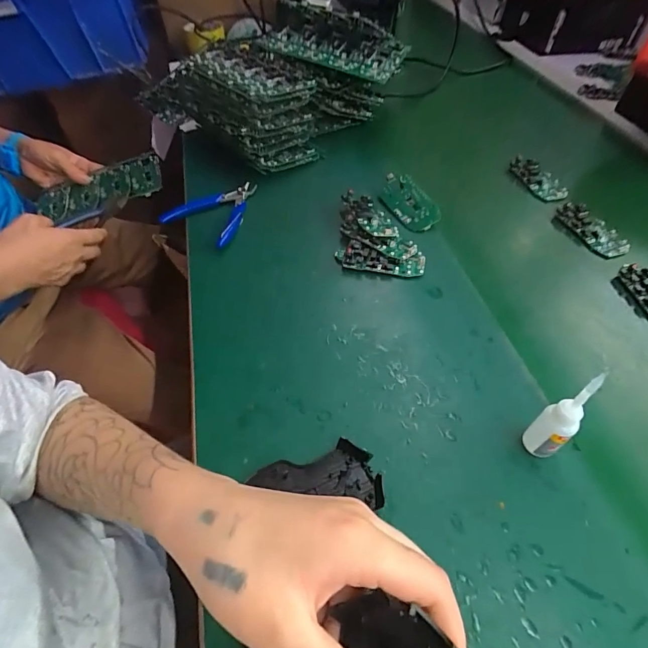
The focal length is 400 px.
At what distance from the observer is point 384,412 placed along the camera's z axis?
1.123ft

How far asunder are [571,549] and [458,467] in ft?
0.283

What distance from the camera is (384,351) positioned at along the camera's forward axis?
1.241 feet

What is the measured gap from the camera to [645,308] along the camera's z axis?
0.413m

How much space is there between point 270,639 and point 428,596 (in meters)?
0.067

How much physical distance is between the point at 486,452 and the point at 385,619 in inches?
6.83

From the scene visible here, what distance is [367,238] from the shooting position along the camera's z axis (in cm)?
45.6

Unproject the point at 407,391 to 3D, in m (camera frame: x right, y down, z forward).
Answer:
(0.074, 0.060, 0.353)

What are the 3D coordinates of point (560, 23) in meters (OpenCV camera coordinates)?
(0.480, -0.609, 0.811)

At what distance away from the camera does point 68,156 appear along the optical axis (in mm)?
625

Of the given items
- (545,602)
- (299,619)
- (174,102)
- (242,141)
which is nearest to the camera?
(299,619)

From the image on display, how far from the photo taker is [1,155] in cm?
62.2

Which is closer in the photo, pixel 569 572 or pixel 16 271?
pixel 569 572

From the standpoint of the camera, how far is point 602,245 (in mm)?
471

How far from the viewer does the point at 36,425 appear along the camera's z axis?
0.273 meters

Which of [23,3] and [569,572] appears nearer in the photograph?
[569,572]

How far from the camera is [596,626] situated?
24.8 centimetres

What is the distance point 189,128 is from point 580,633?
0.762 metres

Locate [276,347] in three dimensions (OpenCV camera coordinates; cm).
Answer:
(-4.6, 2.3, 38.4)

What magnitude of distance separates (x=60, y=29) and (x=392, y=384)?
0.929m

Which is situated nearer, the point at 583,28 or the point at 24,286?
the point at 24,286

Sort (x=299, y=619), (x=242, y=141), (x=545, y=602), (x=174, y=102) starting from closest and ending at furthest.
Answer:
(x=299, y=619)
(x=545, y=602)
(x=242, y=141)
(x=174, y=102)

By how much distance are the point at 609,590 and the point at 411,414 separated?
167 mm
